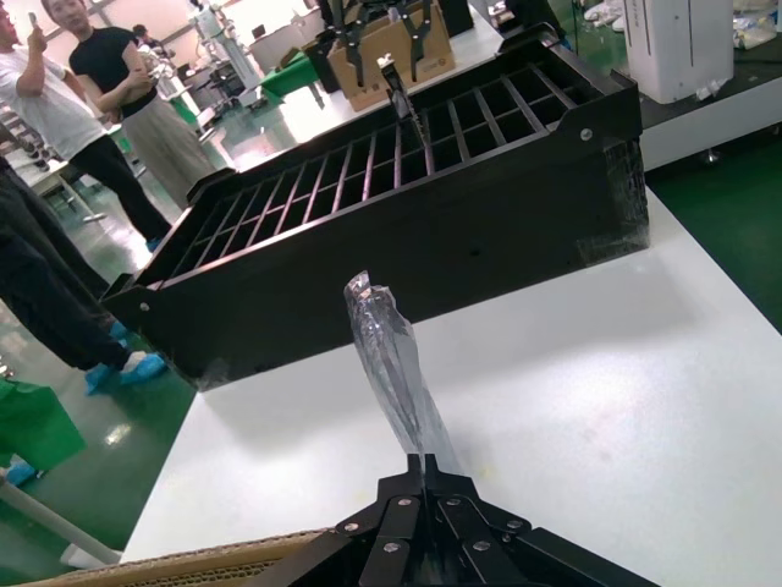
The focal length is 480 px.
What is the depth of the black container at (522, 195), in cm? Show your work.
True size ≈ 54.9 cm
Opposite edges: (106, 297), (639, 122)
Apparent size = √((639 - 106)² + (297 - 122)²) = 561 px
Distance from the camera = focal length · true size / apparent size = 480 · 54.9 / 561 = 47.0 cm
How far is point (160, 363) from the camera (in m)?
2.244
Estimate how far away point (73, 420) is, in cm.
219.9
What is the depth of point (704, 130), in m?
1.482
